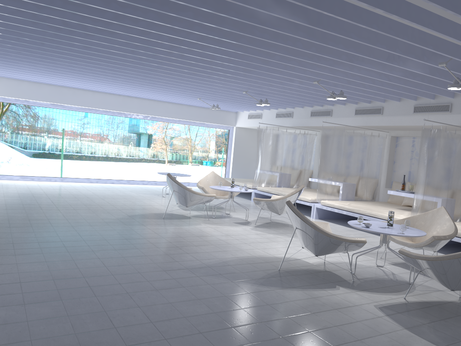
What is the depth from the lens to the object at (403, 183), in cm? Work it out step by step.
Edges: (404, 174), (402, 190)
Actual span parallel to the image plane ≈ 30.0 cm
Apparent span = √((404 - 402)² + (190 - 174)²) = 16 px
Focal length ≈ 400 px
Depth = focal length · actual span / apparent span = 400 · 30.0 / 16 = 750.0 cm
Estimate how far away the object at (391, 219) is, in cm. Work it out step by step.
Edges: (391, 210), (389, 226)
Actual span parallel to the image plane ≈ 18.1 cm
Apparent span = √((391 - 389)² + (226 - 210)²) = 16 px
Depth = focal length · actual span / apparent span = 400 · 18.1 / 16 = 452.5 cm
